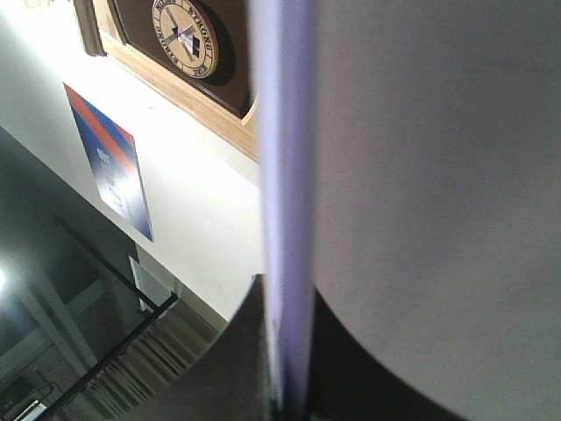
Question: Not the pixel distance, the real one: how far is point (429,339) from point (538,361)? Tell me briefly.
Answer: Somewhere around 12.4 cm.

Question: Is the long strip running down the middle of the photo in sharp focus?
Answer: No, the strip is blurry and out of focus.

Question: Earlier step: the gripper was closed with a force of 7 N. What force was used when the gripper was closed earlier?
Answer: The gripper was closed with a force of 7 N.

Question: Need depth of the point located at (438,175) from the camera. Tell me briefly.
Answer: Looks like 44.8 cm.

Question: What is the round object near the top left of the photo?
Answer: A clock-like dial

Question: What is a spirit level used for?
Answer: A spirit level is used to check whether a surface is perfectly horizontal or vertical.

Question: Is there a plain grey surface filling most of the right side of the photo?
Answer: Yes, a plain grey surface fills most of the right side.

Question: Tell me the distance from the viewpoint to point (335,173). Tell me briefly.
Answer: Depth: 51.2 cm.

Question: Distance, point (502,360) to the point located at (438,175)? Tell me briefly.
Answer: Best guess: 25.1 cm.

